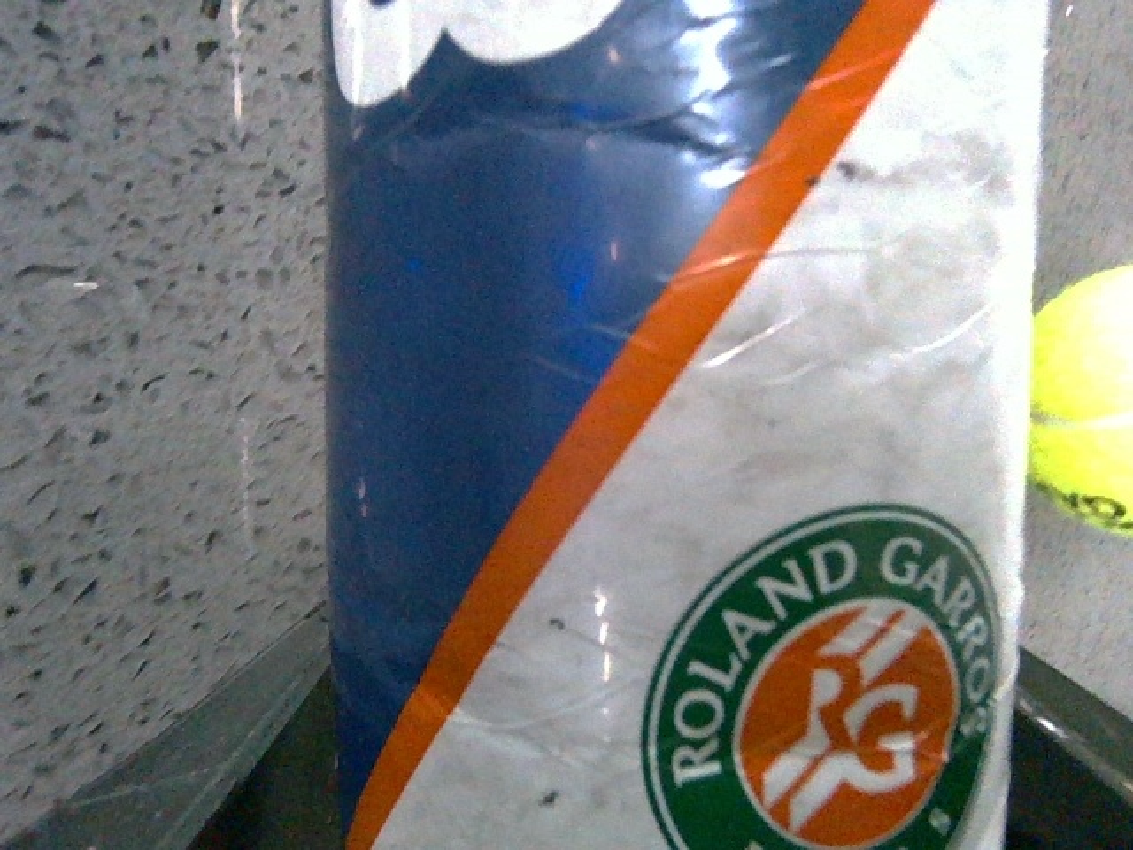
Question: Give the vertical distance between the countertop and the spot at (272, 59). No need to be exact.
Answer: 0 millimeters

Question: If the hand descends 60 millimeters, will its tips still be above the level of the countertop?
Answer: No

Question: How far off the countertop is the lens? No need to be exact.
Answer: 109 millimeters

